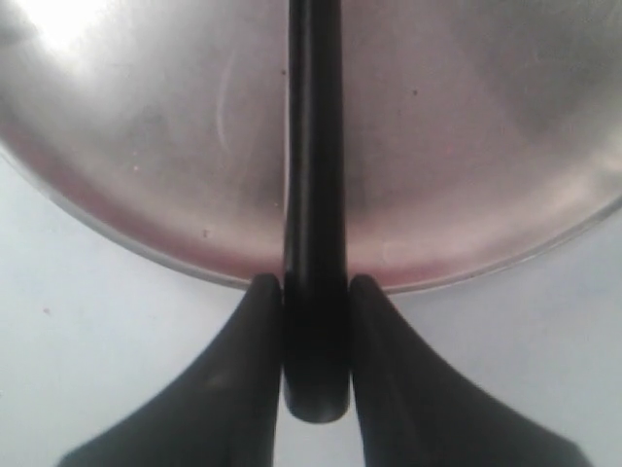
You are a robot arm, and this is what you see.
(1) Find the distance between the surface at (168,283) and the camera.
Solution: 17.0 cm
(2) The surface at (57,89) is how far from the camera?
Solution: 15.7 cm
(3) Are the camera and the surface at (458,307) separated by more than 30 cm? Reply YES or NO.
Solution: NO
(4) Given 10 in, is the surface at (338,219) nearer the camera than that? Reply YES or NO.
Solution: YES
